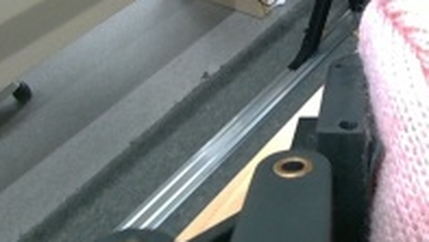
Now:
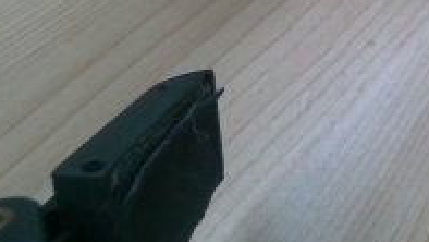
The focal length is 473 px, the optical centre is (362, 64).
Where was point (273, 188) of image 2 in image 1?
out of view
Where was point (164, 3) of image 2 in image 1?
out of view
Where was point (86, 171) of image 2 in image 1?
on the gripper
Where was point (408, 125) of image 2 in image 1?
out of view
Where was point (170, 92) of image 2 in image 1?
on the gripper
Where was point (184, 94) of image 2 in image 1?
on the gripper
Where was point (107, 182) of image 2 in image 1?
on the gripper
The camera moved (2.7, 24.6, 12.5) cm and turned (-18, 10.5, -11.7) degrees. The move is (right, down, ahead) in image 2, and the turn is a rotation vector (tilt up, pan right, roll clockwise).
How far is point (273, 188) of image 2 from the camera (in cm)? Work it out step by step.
Same point in image 1: out of view, so can't triangulate
Depth ≈ 14.2 cm
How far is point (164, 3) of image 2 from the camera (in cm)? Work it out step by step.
Same point in image 1: out of view, so can't triangulate
Depth ≈ 17.0 cm
